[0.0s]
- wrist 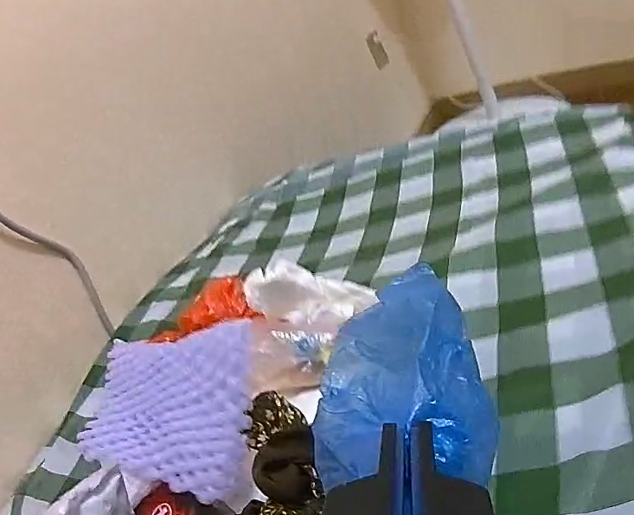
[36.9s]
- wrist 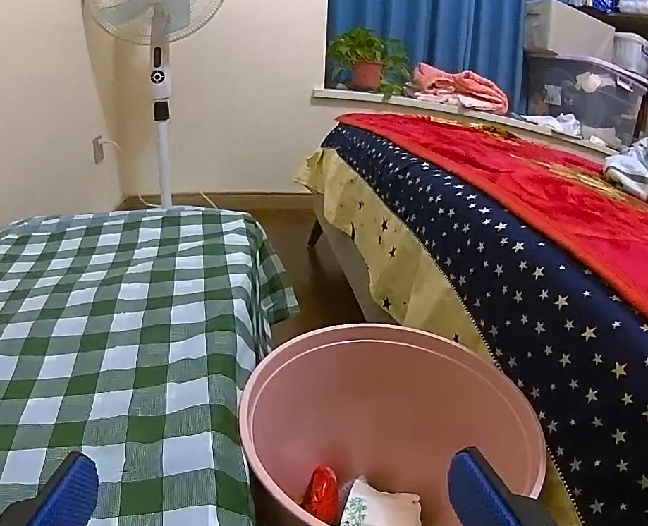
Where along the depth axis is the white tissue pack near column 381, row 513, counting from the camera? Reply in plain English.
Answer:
Its depth is about 41.1 centimeters.
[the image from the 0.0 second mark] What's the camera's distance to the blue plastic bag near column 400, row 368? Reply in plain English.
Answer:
Roughly 13.1 centimeters from the viewpoint.
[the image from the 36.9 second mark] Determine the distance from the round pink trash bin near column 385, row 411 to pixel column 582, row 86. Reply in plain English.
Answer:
Just about 219.8 centimeters.
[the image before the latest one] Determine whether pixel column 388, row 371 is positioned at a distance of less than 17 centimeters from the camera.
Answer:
yes
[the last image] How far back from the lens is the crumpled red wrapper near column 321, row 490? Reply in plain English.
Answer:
Its depth is about 42.5 centimeters.
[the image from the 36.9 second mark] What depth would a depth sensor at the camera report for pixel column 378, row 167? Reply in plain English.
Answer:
75.7 centimeters, roughly.
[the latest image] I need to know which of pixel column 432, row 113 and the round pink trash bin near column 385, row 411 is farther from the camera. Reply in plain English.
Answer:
pixel column 432, row 113
